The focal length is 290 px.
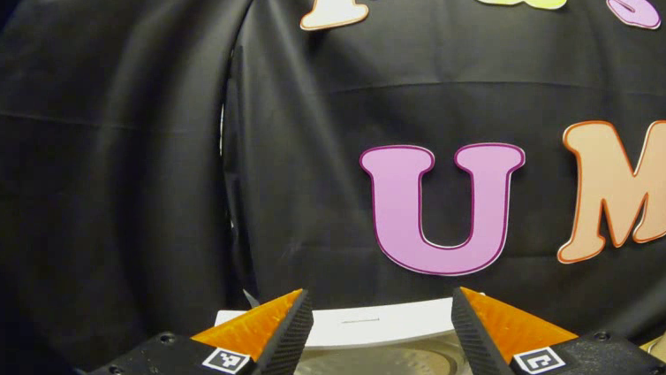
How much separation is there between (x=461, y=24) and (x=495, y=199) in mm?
408

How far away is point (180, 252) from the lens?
475 mm

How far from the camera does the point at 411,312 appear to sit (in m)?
0.194

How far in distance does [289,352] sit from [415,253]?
0.470 meters

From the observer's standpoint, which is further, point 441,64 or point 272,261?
point 272,261

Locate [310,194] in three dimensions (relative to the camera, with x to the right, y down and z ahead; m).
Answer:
(-0.048, 0.016, 0.591)

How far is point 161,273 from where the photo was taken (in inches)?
17.10

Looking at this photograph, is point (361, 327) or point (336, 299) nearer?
point (361, 327)

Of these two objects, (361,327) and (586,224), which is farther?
(586,224)

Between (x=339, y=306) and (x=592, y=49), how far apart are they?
0.833 meters

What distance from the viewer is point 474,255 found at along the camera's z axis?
0.480 metres

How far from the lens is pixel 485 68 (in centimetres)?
43.1

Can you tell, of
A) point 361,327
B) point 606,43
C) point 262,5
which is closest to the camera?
point 361,327

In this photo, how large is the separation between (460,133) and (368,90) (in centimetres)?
21.0

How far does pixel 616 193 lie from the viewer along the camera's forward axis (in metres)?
0.333

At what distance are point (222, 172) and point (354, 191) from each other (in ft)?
0.934

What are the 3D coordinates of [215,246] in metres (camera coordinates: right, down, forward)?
(-0.245, 0.139, 0.540)

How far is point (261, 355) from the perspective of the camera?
8.7 cm

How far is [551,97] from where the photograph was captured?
0.381 meters

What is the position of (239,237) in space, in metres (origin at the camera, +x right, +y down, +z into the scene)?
(-0.207, 0.125, 0.591)

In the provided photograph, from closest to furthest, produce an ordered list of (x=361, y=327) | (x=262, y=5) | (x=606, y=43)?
(x=361, y=327) < (x=606, y=43) < (x=262, y=5)

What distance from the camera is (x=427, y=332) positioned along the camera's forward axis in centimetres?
17.3

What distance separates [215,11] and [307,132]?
41.6 centimetres
